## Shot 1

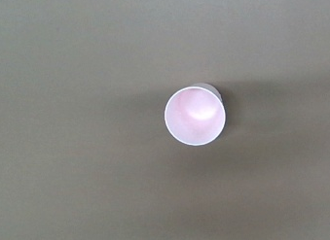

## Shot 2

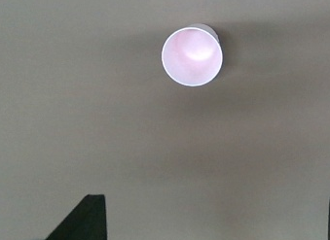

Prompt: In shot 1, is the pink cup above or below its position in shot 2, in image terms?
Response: below

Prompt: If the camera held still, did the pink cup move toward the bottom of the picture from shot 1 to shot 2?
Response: no

